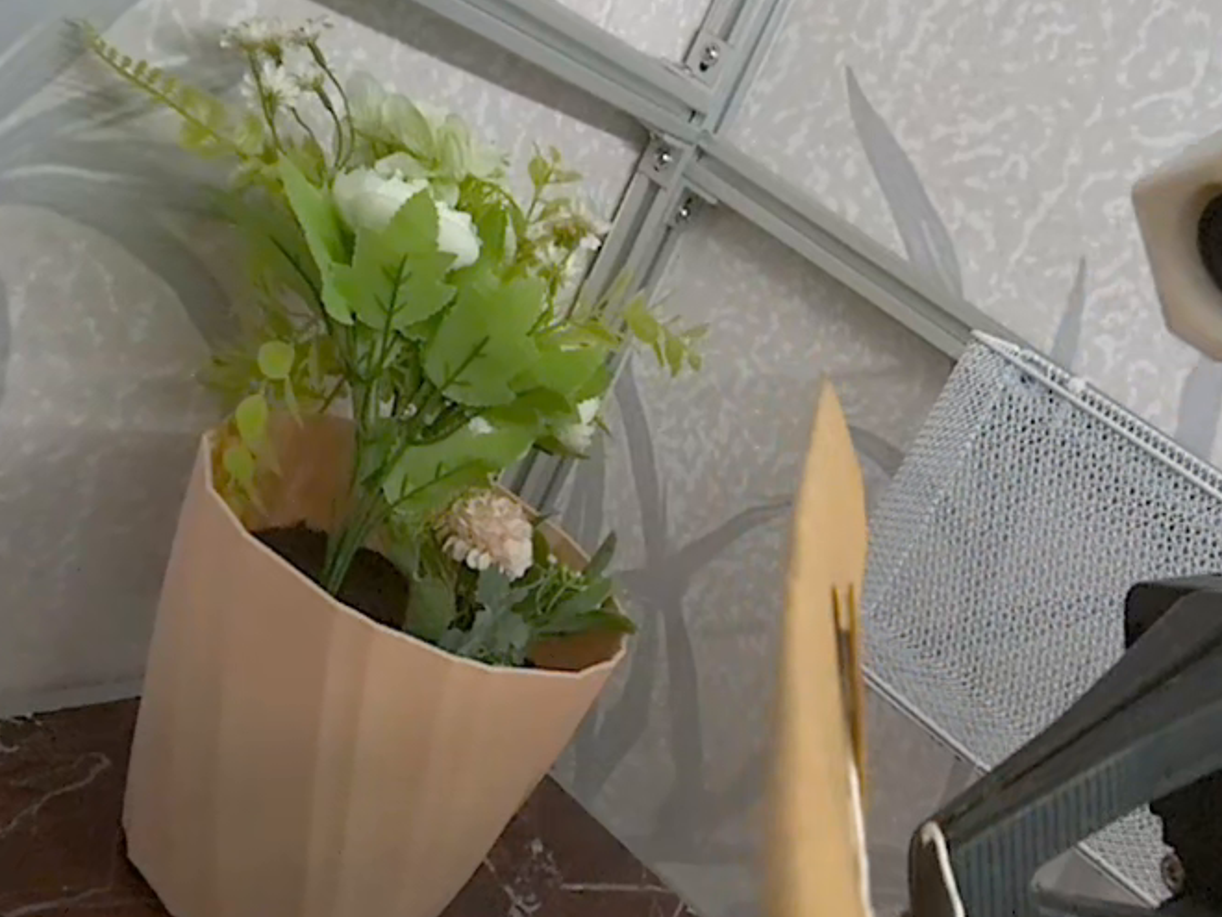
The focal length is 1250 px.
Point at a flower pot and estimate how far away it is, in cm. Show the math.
Location: (336, 760)
Edge pixels: (150, 650), (497, 836)
Size in the image = √((497 − 150)² + (836 − 650)²) = 394 px
True size ≈ 16.3 cm
Distance = focal length × true size / size in the image = 1250 × 16.3 / 394 = 51.7 cm
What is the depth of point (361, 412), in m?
0.55
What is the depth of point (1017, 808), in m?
0.18
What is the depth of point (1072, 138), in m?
0.72
